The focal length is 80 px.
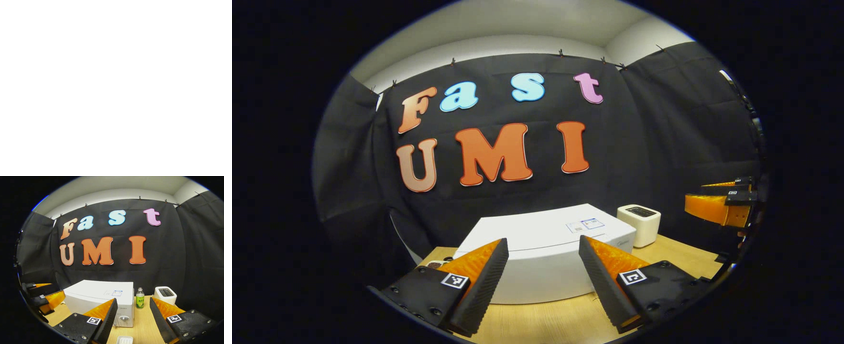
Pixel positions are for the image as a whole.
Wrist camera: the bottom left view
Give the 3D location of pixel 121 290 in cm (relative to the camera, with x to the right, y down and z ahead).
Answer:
(4.5, 18.4, 40.0)

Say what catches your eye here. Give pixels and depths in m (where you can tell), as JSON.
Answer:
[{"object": "white toaster", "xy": [165, 295], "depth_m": 0.379}, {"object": "green-labelled clear bottle", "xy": [139, 298]}, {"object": "light wooden table", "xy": [143, 324]}, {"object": "small white ribbed tray", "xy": [124, 343]}]

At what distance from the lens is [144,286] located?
0.69m

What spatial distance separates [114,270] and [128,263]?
15.8 centimetres

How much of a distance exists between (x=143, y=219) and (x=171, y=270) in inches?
25.87

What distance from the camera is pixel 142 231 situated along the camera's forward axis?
687mm

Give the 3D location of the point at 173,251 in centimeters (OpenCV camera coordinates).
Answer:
(59.2, -10.8, 60.6)

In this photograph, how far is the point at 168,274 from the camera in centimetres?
62.2

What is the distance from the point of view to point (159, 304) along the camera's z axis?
0.296 ft

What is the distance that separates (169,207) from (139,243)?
745mm

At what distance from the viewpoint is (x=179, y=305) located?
536mm

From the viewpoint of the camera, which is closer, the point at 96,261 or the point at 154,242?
the point at 154,242

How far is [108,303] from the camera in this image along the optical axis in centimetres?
12.3

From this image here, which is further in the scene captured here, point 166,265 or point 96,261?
point 96,261

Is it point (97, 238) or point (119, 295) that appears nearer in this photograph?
point (119, 295)

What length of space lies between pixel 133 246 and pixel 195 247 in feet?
2.09

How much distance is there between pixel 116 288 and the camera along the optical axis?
1.417ft

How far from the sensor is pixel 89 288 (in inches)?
17.70
